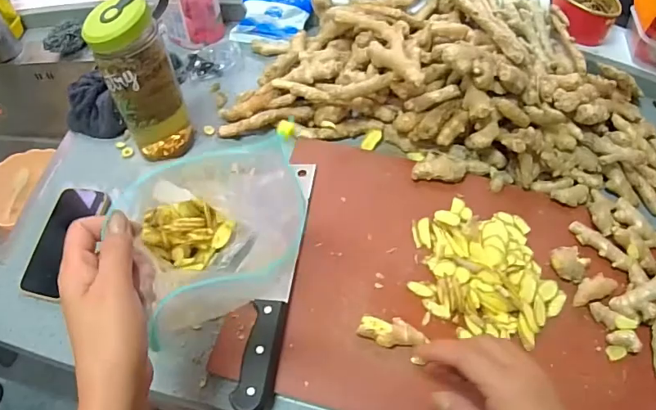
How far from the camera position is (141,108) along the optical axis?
53.0 cm

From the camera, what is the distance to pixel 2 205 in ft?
2.621

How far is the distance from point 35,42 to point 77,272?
0.745 meters

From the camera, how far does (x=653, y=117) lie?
0.678m

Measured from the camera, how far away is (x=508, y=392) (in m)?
0.313

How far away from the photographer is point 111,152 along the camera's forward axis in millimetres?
619

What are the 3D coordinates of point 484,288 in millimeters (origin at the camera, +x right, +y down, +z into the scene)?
(154, 78, 471)

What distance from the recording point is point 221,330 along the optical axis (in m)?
0.470

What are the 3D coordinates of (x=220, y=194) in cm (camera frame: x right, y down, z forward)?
(-11.6, -1.3, 53.9)

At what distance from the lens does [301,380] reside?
1.443 ft

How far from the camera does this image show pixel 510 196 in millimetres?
552

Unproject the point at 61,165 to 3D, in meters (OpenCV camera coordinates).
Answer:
(-0.360, -0.064, 0.615)

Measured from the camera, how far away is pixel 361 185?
56.7 centimetres
